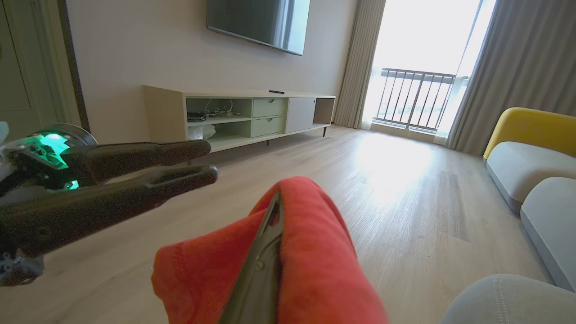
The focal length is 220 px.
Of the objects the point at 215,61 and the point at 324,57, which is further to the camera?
the point at 324,57

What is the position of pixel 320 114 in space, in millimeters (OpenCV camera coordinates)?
(352, -506, 2397)

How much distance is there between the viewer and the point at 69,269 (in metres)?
0.70

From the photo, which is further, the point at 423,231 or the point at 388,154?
the point at 388,154

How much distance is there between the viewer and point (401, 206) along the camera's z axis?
129.0 centimetres

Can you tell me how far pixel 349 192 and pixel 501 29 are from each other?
2.68 meters

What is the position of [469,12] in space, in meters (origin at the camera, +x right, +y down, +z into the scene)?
(2.102, -1.744, 2.489)

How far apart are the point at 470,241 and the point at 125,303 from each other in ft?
4.56

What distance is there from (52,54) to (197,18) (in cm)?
79.0

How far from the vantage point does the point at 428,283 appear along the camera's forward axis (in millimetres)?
791

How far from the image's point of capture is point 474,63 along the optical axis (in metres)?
2.50

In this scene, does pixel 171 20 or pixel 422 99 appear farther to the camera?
pixel 422 99

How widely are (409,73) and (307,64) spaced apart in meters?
1.49

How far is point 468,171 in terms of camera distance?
2.00m

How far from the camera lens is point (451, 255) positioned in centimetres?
93.7

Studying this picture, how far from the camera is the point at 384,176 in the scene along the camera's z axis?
168.1 cm

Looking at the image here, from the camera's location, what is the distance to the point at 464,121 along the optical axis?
266.4 cm
